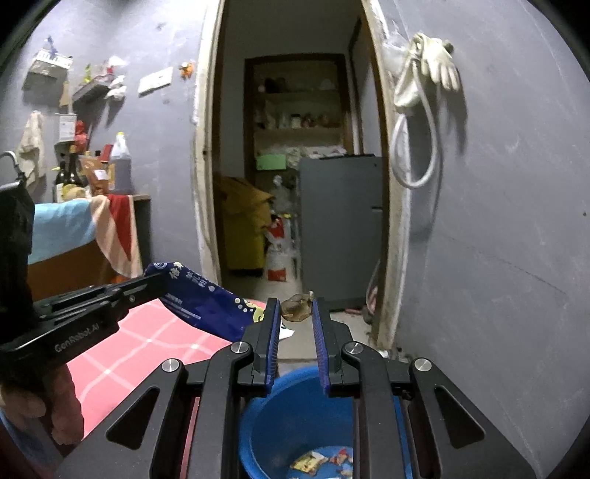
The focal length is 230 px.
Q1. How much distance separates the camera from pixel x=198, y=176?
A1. 74.8 centimeters.

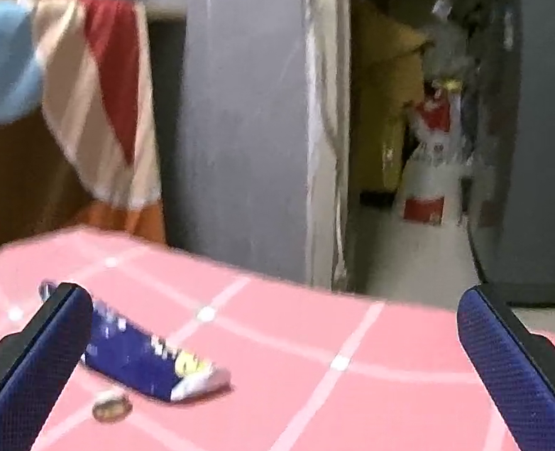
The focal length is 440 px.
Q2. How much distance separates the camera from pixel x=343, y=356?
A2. 27.7 centimeters.

